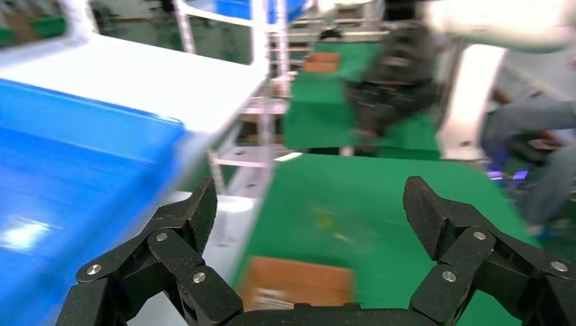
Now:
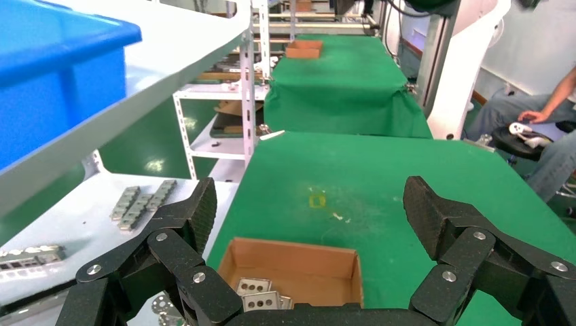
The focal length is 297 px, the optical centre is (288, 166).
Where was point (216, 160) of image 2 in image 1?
[239, 168]
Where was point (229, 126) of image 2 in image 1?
[252, 135]
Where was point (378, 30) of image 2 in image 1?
[397, 35]
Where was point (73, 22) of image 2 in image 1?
[145, 120]
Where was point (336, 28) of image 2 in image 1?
[355, 36]
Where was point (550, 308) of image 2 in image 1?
on the gripper
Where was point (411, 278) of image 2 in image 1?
[397, 292]
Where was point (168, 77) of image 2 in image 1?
[206, 145]
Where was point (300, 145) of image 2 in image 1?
[313, 167]
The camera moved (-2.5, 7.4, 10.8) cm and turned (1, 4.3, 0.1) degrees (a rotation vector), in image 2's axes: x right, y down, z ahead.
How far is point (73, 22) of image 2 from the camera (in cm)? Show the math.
Match in image 1: (145, 120)
Lens distortion: small
Corrected for the turn = (145, 120) rotated by (-1, -4.3, -0.1) degrees = (117, 124)
Disparity in y = 124 - 22 = 102 px
Pixels from centre = 124 - 166 = -42 px
Depth = (focal length · move down - pixels from centre · move ahead) / disparity = (297 · 7.4 - (-42) · 10.8) / 102 = (2197.8 - (-453.6)) / 102 = 2651.4 / 102 = 26.0 cm
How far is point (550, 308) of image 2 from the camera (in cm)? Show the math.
Match in image 1: it moves with the camera, so can't triangulate
Depth ≈ 8.3 cm
